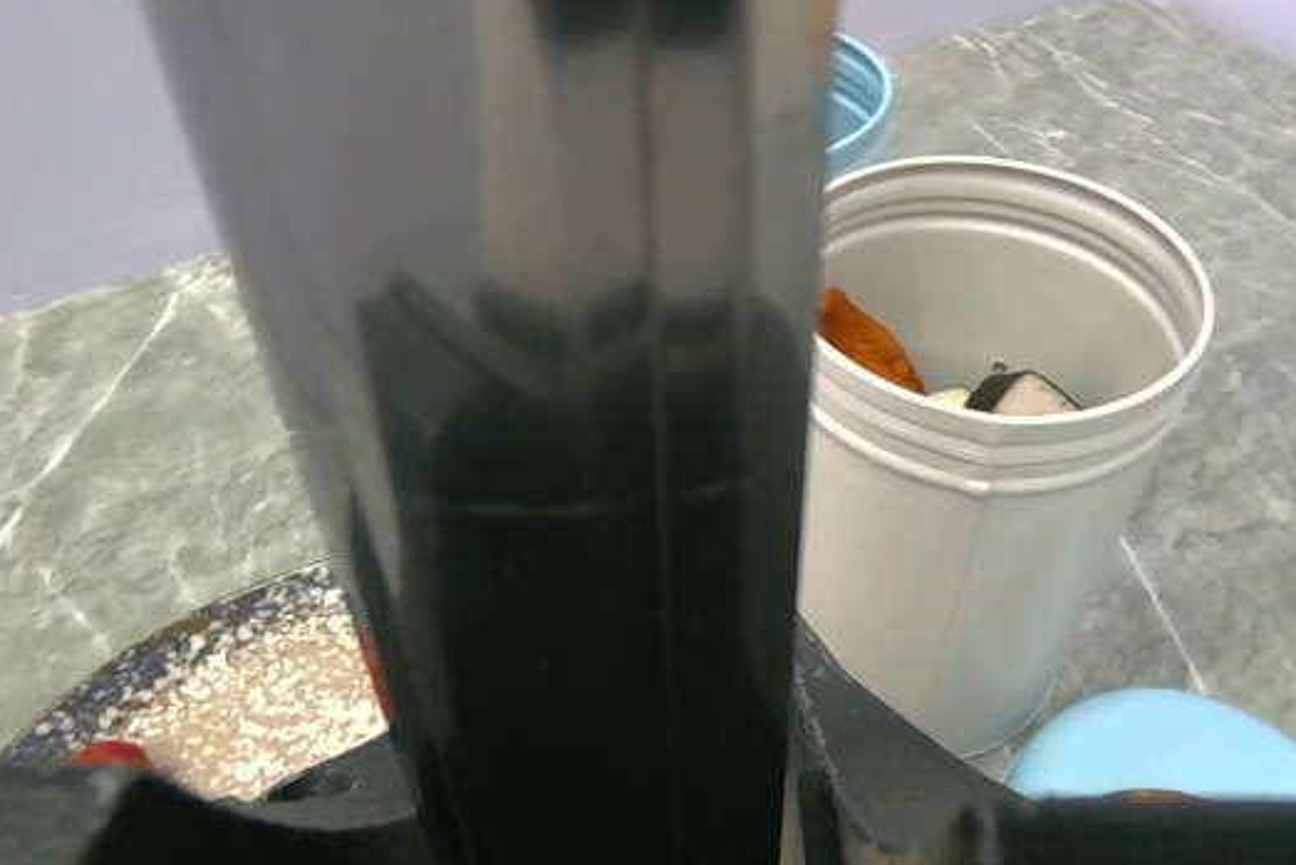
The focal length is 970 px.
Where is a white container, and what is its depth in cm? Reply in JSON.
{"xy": [960, 529], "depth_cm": 22.3}
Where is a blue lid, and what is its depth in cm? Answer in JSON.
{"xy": [1175, 739], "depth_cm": 28.7}
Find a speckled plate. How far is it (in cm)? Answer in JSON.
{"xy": [249, 690], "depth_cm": 31.8}
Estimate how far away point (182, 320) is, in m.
0.464
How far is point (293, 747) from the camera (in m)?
0.305
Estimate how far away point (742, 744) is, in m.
0.079
